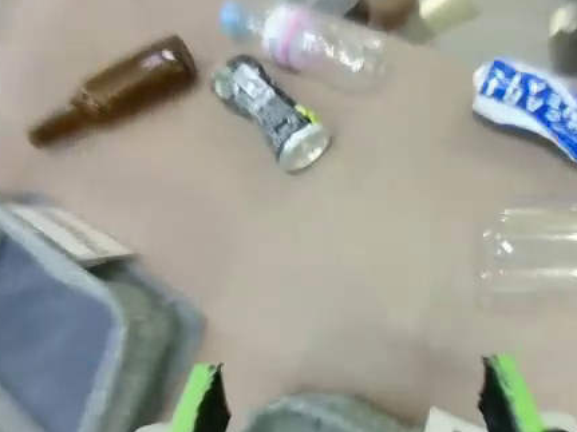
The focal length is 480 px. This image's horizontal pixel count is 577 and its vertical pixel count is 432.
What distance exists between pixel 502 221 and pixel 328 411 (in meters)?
0.207

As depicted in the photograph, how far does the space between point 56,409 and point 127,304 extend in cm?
18.9

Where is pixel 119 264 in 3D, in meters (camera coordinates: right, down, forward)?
(-0.153, 0.042, 0.417)

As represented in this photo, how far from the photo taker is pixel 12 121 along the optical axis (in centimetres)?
53.7

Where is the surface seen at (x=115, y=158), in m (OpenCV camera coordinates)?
(-0.178, -0.059, 0.474)

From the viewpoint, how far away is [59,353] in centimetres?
41.2

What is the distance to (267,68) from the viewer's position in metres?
0.465

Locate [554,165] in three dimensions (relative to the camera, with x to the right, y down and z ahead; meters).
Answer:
(0.228, -0.046, 0.370)

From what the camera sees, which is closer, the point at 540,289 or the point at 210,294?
the point at 540,289

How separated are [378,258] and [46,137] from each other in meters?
0.365

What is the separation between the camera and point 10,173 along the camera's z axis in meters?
0.509

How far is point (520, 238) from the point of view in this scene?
358 millimetres

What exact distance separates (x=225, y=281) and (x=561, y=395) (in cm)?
29.1

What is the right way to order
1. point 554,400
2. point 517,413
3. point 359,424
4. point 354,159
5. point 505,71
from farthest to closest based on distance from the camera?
point 354,159 → point 505,71 → point 554,400 → point 359,424 → point 517,413

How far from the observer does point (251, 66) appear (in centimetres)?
41.5

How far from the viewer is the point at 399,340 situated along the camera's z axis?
0.358 meters

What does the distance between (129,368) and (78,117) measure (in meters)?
0.277

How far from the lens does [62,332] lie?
41.8 cm

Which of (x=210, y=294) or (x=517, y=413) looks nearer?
(x=517, y=413)

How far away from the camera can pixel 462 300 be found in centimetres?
35.6

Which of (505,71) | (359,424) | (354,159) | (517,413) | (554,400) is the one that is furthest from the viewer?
(354,159)

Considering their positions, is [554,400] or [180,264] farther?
[180,264]

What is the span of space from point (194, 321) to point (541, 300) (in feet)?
0.928
